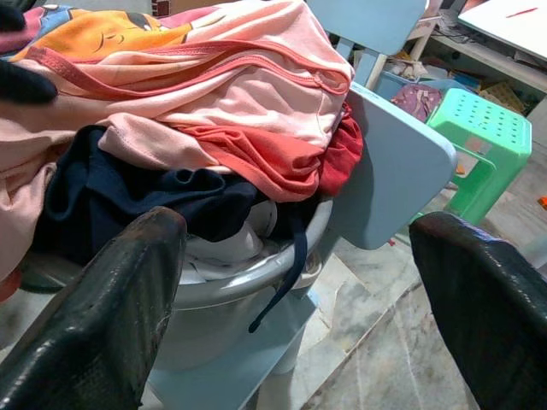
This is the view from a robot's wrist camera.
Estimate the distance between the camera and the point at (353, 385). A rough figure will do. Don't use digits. eight hundred forty-one millimetres
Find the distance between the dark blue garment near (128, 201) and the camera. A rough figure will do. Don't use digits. two hundred twenty-six millimetres
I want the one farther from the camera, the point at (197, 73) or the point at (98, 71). the point at (197, 73)
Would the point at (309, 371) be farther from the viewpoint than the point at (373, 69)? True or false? false
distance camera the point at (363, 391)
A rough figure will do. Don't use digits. eight hundred thirty-six millimetres
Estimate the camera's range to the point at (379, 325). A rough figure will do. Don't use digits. nine hundred fifty-eight millimetres
